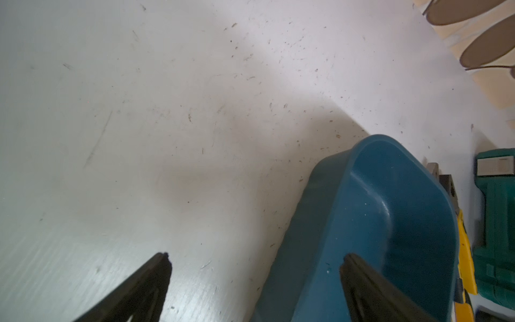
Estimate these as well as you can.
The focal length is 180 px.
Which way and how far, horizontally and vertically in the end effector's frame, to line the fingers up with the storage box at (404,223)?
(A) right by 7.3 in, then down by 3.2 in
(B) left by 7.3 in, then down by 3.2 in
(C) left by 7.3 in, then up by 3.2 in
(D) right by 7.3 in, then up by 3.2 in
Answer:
A
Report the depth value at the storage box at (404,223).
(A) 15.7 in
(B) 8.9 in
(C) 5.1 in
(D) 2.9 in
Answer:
B
